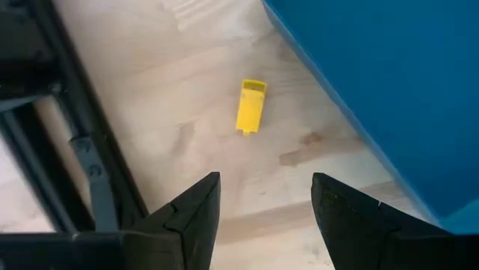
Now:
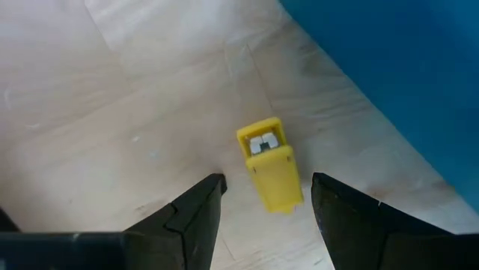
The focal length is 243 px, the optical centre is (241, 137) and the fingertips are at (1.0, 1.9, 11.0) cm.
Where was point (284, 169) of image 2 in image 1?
[257, 103]
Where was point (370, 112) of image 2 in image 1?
[315, 86]
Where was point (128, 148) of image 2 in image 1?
[179, 87]
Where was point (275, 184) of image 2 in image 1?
[250, 109]
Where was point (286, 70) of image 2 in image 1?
[269, 56]
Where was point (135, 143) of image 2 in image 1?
[184, 85]
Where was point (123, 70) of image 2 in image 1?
[183, 43]
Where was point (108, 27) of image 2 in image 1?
[182, 20]
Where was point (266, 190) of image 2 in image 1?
[243, 111]
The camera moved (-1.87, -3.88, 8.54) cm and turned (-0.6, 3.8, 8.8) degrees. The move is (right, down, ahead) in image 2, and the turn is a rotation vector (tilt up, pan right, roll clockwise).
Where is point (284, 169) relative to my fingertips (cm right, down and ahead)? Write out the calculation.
Same point in image 1: (257, 103)
Lens distortion: small
Without the rotation = (257, 103) rotated by (0.6, -3.8, -8.8) degrees = (235, 100)
Parallax in y = 100 - 169 = -69 px
Pixels from centre = 100 - 137 = -37 px
Depth = (focal length * move down - pixels from centre * move ahead) / parallax = (243 * (-3.88) - (-37) * 8.54) / (-69) = (-942.84 - (-315.98)) / (-69) = -626.86 / (-69) = 9.1 cm
Right of the camera = (x - centre x) * depth / focal length = (284 - 241) * 9.1 / 243 = 1.6 cm
Down from the camera = (y - centre y) * depth / focal length = (169 - 137) * 9.1 / 243 = 1.2 cm
Offset = (right, down, depth) - fingertips = (1.6, 1.2, 9.1) - (1.0, 1.9, 11.0) = (0.6, -0.7, -1.9) cm
If I closed now, would that point be between the fingertips? maybe
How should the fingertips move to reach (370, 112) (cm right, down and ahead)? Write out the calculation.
Same point in image 1: (315, 86)
Lens distortion: small
Without the rotation = (315, 86) rotated by (0.6, -3.8, -8.8) degrees = (289, 75)
Parallax in x = 289 - 370 = -81 px
Pixels from centre = 289 - 241 = 48 px
Depth = (focal length * move right - pixels from centre * move ahead) / parallax = (243 * (-1.87) - 48 * 8.54) / (-81) = (-454.41 - 409.92) / (-81) = -864.33 / (-81) = 10.7 cm
Right of the camera = (x - centre x) * depth / focal length = (370 - 241) * 10.7 / 243 = 5.7 cm
Down from the camera = (y - centre y) * depth / focal length = (112 - 137) * 10.7 / 243 = -1.1 cm
Offset = (right, down, depth) - fingertips = (5.7, -1.1, 10.7) - (1.0, 1.9, 11.0) = (4.7, -3.0, -0.3) cm
If I closed now, would that point be between the fingertips? no
